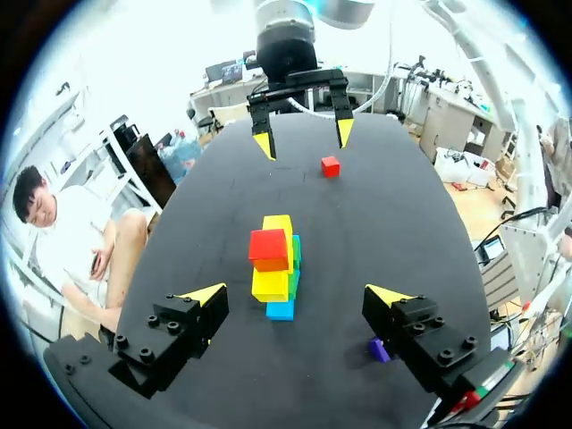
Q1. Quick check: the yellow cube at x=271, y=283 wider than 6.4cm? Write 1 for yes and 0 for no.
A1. 0

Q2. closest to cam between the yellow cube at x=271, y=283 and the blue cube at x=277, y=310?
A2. the yellow cube

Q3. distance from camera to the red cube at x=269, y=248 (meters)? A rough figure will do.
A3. 0.16m.

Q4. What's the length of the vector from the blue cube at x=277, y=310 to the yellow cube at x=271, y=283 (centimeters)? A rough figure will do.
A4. About 6cm, straight-line.

